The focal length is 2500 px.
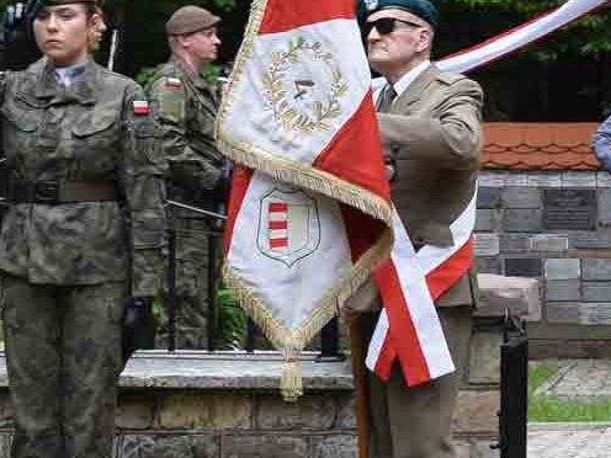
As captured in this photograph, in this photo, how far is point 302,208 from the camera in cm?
698

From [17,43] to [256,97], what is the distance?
2.13 ft

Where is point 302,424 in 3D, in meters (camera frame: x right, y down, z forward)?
(-0.01, 0.60, 7.72)

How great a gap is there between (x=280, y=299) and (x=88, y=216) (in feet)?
1.96

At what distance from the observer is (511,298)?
7514mm

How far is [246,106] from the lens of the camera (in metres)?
6.89

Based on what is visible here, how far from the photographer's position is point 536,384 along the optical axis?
14364mm

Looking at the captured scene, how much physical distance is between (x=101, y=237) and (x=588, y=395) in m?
6.85

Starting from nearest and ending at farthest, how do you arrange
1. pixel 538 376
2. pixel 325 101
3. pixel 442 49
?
pixel 325 101 < pixel 538 376 < pixel 442 49

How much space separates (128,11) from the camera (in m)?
21.7

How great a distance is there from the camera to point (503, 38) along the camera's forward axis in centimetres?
1670

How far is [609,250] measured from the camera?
52.4 ft

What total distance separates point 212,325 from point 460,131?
5.10ft

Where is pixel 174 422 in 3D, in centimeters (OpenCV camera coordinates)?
(-40, 60, 781)

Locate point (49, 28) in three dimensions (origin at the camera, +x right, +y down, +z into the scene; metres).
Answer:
(-0.71, -0.56, 7.15)

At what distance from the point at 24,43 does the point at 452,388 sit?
61.5 inches

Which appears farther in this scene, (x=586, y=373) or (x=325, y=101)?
(x=586, y=373)

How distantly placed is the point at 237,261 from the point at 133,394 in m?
0.96

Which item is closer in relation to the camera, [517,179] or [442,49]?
[517,179]

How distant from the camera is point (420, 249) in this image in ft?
23.3

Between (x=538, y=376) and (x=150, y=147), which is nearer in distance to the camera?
(x=150, y=147)

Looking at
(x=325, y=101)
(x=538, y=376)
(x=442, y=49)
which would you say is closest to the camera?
(x=325, y=101)

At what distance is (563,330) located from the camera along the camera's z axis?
16041mm
